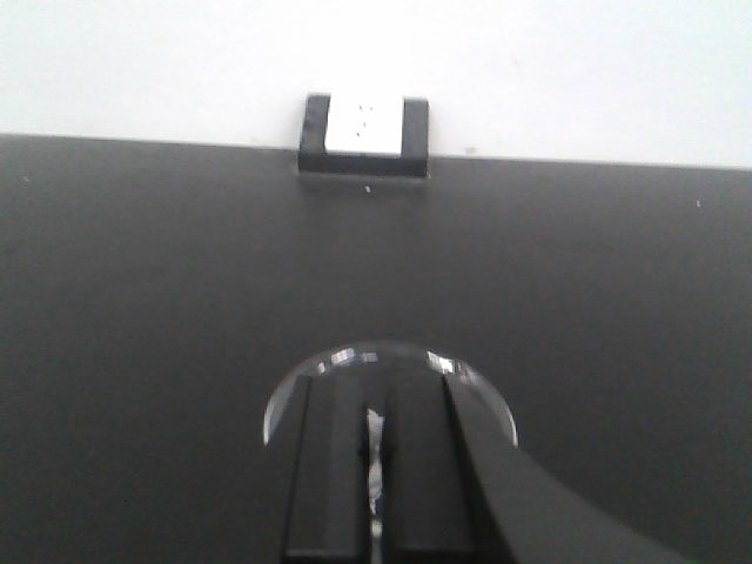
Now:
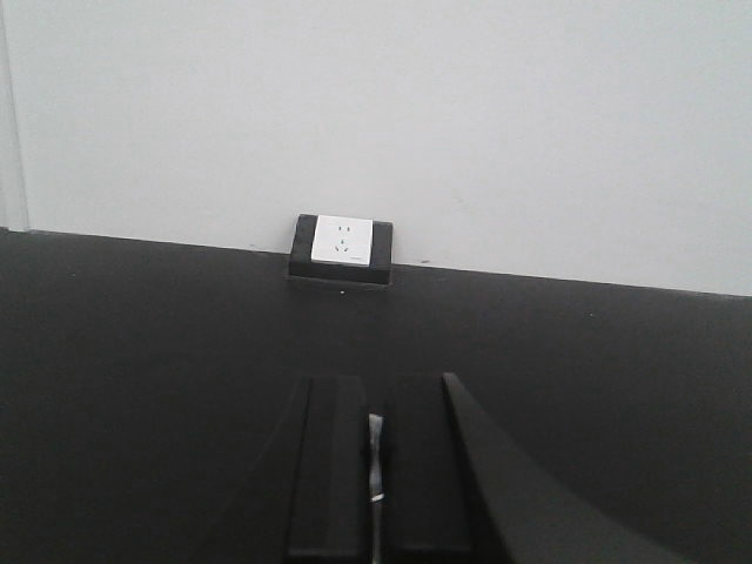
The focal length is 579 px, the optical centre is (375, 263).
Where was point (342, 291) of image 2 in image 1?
[368, 188]
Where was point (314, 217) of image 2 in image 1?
[326, 97]
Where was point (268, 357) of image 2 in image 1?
[269, 274]
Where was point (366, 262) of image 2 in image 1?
[395, 151]
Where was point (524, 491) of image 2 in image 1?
on the gripper
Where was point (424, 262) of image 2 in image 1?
[470, 150]
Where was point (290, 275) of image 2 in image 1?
[300, 171]
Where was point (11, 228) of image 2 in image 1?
out of view
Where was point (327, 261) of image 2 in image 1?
[346, 151]
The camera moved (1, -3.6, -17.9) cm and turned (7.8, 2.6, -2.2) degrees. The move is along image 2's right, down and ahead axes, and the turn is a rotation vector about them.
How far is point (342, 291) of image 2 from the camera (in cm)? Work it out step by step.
Same point in image 1: (368, 188)
Lens distortion: small
Corrected for the turn = (368, 188) rotated by (-7.8, -2.6, 2.2) degrees = (343, 266)
Shift in y = 266 - 291 = -25 px
Pixels from centre = 266 - 263 = 3 px
Depth = (focal length * move down - pixels from centre * move ahead) / shift = (579 * (-3.6) - 3 * (-17.9)) / (-25) = (-2084.4 - (-53.7)) / (-25) = -2030.7 / (-25) = 81.2 cm
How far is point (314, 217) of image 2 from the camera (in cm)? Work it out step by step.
Same point in image 1: (326, 97)
Lens distortion: small
Corrected for the turn = (326, 97) rotated by (-7.8, -2.6, 2.2) degrees = (306, 177)
Shift in y = 177 - 217 = -40 px
Pixels from centre = 177 - 263 = -86 px
Depth = (focal length * move down - pixels from centre * move ahead) / shift = (579 * (-3.6) - (-86) * (-17.9)) / (-40) = (-2084.4 - 1539.4) / (-40) = -3623.8 / (-40) = 90.6 cm
